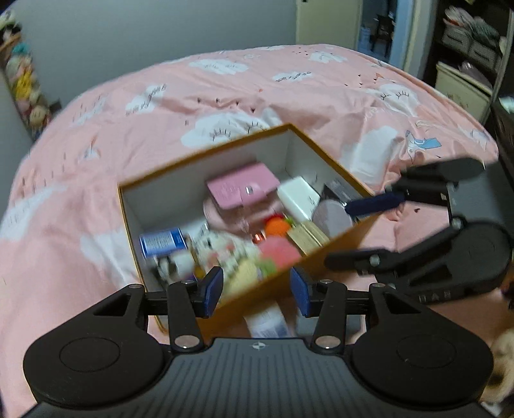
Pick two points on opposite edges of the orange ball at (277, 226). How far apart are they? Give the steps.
True size ≈ 4.0 cm
Edge pixels: (264, 226), (291, 226)
Apparent size = 291 - 264 = 27 px
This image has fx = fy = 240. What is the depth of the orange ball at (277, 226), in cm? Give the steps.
Depth = focal length × true size / apparent size = 240 × 4.0 / 27 = 35.6 cm
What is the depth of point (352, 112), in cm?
45.1
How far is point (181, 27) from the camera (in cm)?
142.1
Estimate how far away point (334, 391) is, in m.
0.038
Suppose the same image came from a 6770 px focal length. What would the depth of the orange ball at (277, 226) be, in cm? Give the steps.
Depth = focal length × true size / apparent size = 6770 × 4.0 / 27 = 1003.0 cm
